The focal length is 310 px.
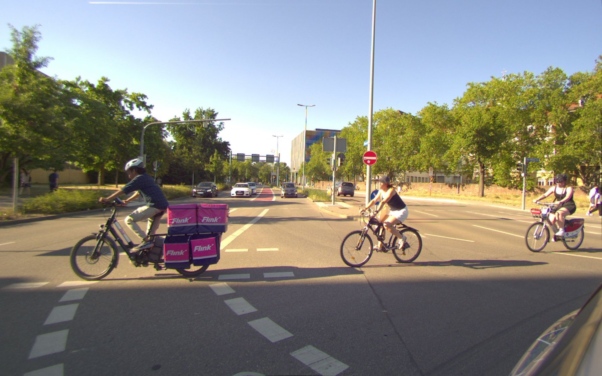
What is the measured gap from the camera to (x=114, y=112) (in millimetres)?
35454

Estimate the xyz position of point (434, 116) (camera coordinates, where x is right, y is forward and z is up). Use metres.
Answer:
(24.33, 54.99, 11.63)

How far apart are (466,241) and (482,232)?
206 cm

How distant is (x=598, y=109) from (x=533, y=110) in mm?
10413

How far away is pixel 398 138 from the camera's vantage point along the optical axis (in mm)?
60375

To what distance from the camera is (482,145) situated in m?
34.3

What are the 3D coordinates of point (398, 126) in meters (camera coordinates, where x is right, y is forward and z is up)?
(21.79, 66.55, 11.86)

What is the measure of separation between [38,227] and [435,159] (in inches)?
2167

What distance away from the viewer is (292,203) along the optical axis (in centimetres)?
2164

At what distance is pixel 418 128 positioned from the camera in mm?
57203

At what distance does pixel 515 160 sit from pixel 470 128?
19443 millimetres

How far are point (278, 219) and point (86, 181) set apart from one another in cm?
5034

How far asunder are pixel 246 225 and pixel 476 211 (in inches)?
511

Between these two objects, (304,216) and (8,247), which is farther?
(304,216)

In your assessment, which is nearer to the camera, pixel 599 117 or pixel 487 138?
pixel 487 138

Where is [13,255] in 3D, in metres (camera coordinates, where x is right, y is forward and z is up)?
(-5.66, 6.20, -1.36)

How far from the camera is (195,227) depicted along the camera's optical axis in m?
4.85

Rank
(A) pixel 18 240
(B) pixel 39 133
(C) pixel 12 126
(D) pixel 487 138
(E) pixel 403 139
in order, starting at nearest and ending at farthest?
(A) pixel 18 240 < (B) pixel 39 133 < (C) pixel 12 126 < (D) pixel 487 138 < (E) pixel 403 139

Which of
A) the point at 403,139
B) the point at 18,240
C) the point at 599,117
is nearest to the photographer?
the point at 18,240

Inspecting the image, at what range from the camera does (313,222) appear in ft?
38.1

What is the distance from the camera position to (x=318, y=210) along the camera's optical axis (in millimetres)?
16333

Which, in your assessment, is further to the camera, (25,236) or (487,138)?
(487,138)

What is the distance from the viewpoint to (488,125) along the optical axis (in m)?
32.7
